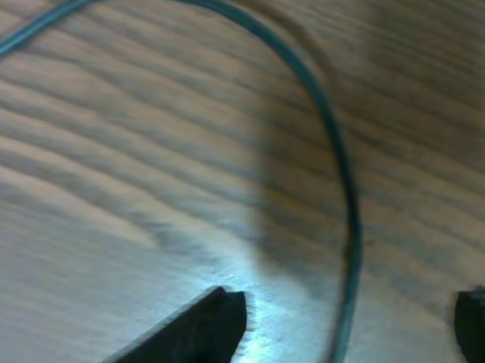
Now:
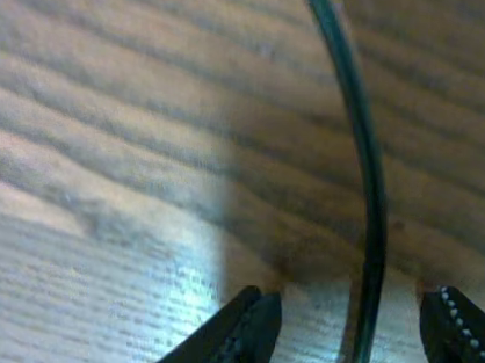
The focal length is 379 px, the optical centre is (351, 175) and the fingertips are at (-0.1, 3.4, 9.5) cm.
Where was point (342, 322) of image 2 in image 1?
[330, 309]
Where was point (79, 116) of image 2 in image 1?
[159, 167]
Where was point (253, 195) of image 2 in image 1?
[273, 221]
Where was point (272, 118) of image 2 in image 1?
[287, 171]
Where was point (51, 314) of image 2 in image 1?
[127, 303]
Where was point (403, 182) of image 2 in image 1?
[373, 214]
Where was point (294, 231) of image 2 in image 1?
[300, 246]
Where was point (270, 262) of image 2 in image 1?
[284, 267]
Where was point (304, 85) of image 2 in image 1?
[309, 149]
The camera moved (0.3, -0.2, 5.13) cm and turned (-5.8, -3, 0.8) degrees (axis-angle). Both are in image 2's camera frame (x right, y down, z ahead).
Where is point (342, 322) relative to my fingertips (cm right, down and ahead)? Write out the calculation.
Same point in image 1: (330, 309)
Lens distortion: small
Corrected for the turn = (330, 309) rotated by (5.8, 3, -0.8) degrees = (352, 267)
Parallax in y = 267 - 322 = -55 px
Pixels from centre = 267 - 175 = 92 px
Depth = (focal length * move down - pixels from centre * move ahead) / parallax = (379 * (-0.2) - 92 * 5.13) / (-55) = (-75.8 - 471.96) / (-55) = -547.76 / (-55) = 10.0 cm
Right of the camera = (x - centre x) * depth / focal length = (342 - 351) * 10.0 / 379 = -0.2 cm
Down from the camera = (y - centre y) * depth / focal length = (322 - 175) * 10.0 / 379 = 3.9 cm
From the fingertips = (right, down, depth) - fingertips = (-0.2, 3.9, 10.0) - (-0.1, 3.4, 9.5) = (-0.1, 0.5, 0.5) cm
If I closed now, would that point be between the fingertips? yes
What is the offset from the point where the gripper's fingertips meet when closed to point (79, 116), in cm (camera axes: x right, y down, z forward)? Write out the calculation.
Same point in image 1: (159, 167)
Lens distortion: small
Corrected for the turn = (159, 167) rotated by (5.8, 3, -0.8) degrees = (182, 132)
Parallax in x = 182 - 79 = 103 px
Pixels from centre = 182 - 351 = -169 px
Depth = (focal length * move right - pixels from centre * move ahead) / parallax = (379 * 0.3 - (-169) * 5.13) / 103 = (113.7 - (-866.97)) / 103 = 980.67 / 103 = 9.5 cm
Right of the camera = (x - centre x) * depth / focal length = (79 - 351) * 9.5 / 379 = -6.8 cm
Down from the camera = (y - centre y) * depth / focal length = (116 - 175) * 9.5 / 379 = -1.5 cm
From the fingertips = (right, down, depth) - fingertips = (-6.8, -1.5, 9.5) - (-0.1, 3.4, 9.5) = (-6.7, -4.9, 0.0) cm
If I closed now, would that point be between the fingertips? no
